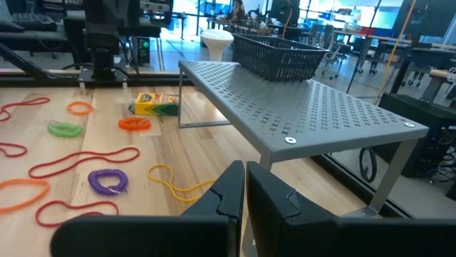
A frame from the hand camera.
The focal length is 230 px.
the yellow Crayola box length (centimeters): 9.4
